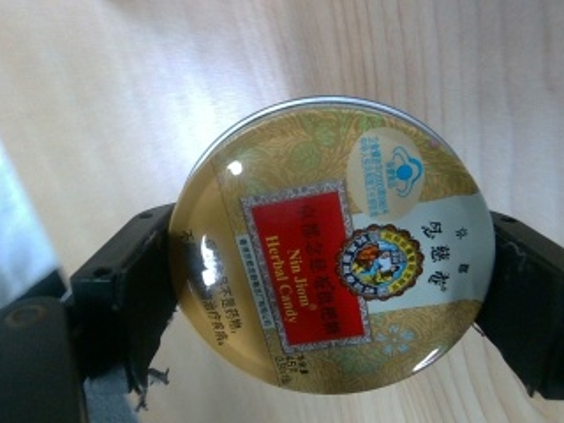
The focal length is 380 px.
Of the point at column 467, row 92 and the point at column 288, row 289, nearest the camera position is the point at column 288, row 289.
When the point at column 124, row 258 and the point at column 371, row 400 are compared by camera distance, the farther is the point at column 371, row 400.
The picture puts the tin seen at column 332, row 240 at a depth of 3.0 in.
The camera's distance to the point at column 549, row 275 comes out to 2.7 in.
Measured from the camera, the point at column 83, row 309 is 2.6 in away.
